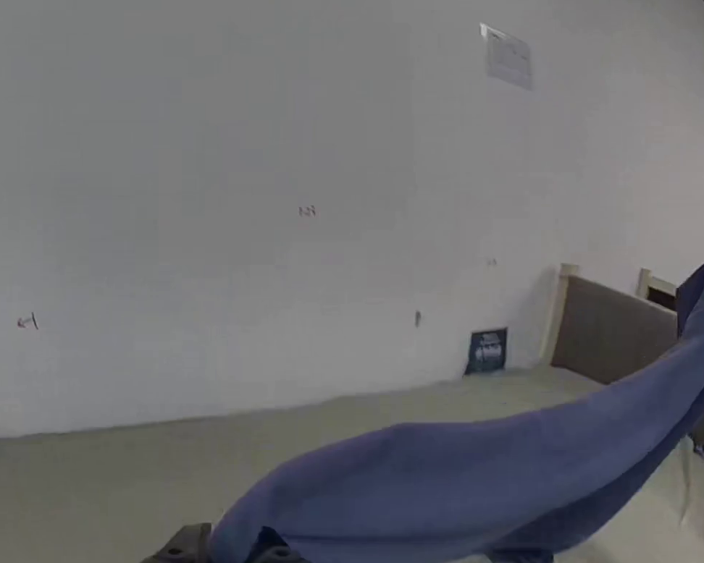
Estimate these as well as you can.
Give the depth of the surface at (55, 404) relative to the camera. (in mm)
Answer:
It's about 743 mm away.
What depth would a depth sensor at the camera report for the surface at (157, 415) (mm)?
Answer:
The surface at (157, 415) sits about 868 mm away.
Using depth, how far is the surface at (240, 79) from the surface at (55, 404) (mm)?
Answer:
Somewhere around 859 mm.
